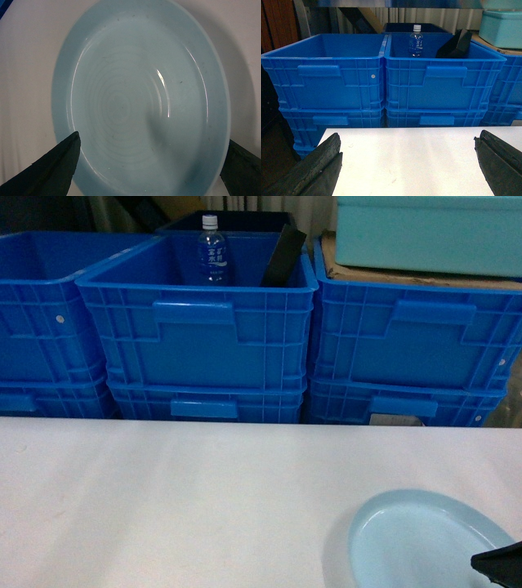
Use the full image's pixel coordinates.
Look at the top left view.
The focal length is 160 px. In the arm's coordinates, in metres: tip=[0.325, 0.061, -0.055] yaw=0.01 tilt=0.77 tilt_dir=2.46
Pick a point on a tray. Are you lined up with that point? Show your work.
Tray: at (142, 97)
Where the gripper would land if lowered straight down: (164, 132)
Offset right in the picture ≈ -0.021 m
Offset up in the picture ≈ 0.024 m
Picture right, in the arm's axes = (cos(yaw), sin(yaw)) = (cos(0.01), sin(0.01)) = (1.000, 0.010)
Picture up, in the arm's axes = (-sin(yaw), cos(yaw)) = (-0.010, 1.000)
Move = offset right × picture right + offset up × picture up = -0.021 × (1.000, 0.010) + 0.024 × (-0.010, 1.000) = (-0.021, 0.024) m
Target = tip + move = (0.325, 0.061) + (-0.021, 0.024) = (0.304, 0.085) m
Distance to move = √((-0.021)² + 0.024²) = 0.032 m
Lined up (within 0.02 m)? 0.032 ≥ 0.02, so no
